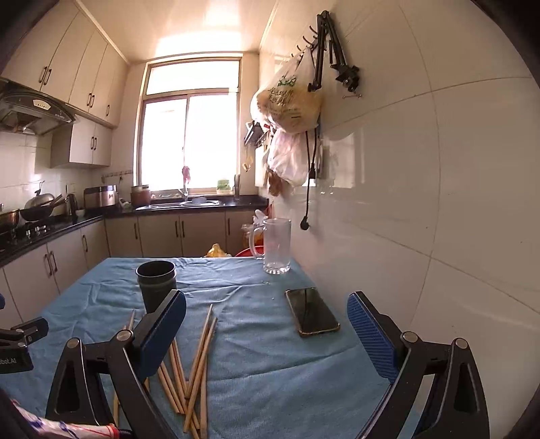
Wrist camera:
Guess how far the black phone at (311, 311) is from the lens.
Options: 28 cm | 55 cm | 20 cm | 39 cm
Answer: 39 cm
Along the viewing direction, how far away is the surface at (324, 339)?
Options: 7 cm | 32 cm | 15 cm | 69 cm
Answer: 32 cm
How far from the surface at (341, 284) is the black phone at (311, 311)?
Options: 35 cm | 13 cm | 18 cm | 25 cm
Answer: 25 cm
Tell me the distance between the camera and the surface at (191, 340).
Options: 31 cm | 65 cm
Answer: 31 cm
